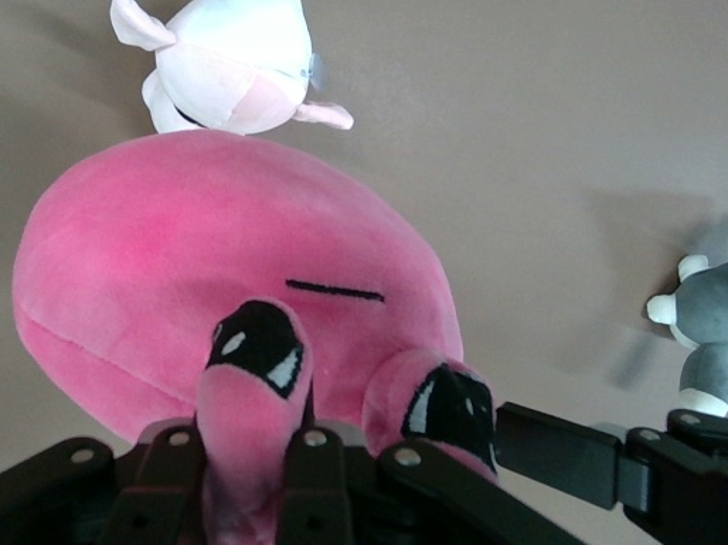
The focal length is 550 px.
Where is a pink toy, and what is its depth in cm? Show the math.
Pixel: (159, 234)
Opposite edges: (56, 382), (443, 272)
Span in the image = √((443 - 56)² + (382 - 272)²) = 402 px
Real span ≈ 13.7 cm
Depth = focal length · real span / span in the image = 550 · 13.7 / 402 = 18.7 cm
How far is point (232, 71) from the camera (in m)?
0.343
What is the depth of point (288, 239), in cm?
17.7
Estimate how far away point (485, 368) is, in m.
0.680
